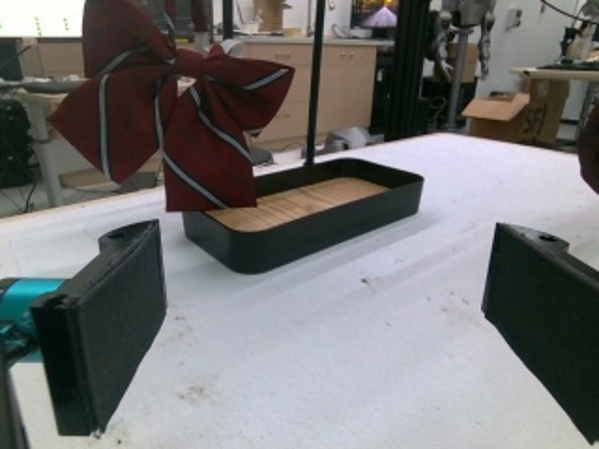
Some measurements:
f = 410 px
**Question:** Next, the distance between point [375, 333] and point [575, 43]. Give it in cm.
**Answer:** approx. 388.3 cm

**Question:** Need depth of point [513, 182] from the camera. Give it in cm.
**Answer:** approx. 46.0 cm

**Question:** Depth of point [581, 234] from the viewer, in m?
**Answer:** approx. 0.332 m

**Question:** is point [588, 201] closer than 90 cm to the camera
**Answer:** yes

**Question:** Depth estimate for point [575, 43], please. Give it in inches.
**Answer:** approx. 124.5 in

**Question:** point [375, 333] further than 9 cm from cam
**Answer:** yes

